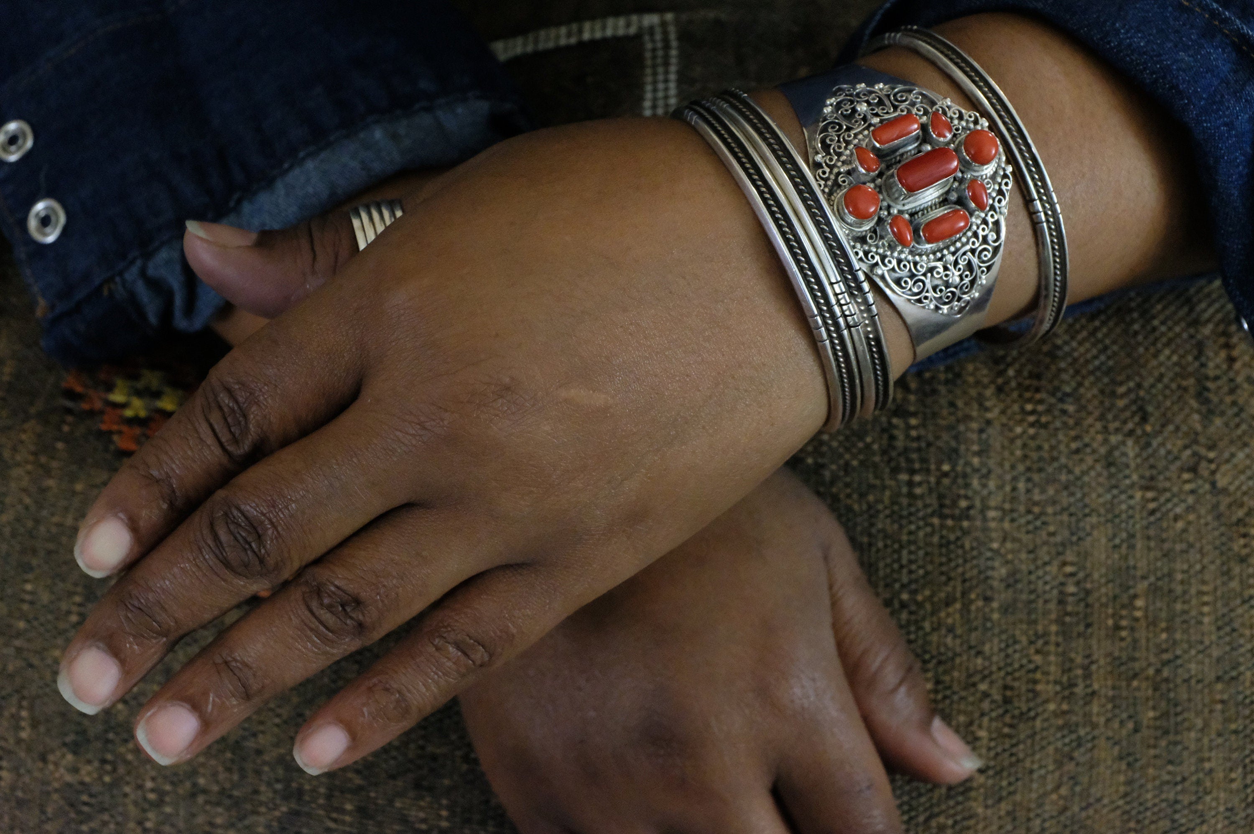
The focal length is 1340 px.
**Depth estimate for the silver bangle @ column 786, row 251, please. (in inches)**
10.2 inches.

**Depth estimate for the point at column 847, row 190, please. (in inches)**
10.3 inches.

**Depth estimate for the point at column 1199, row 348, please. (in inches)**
14.4 inches.

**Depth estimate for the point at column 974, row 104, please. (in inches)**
11.0 inches.

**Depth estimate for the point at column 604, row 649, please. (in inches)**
12.7 inches.

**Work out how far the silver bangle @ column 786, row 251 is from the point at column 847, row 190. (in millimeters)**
18 millimeters.

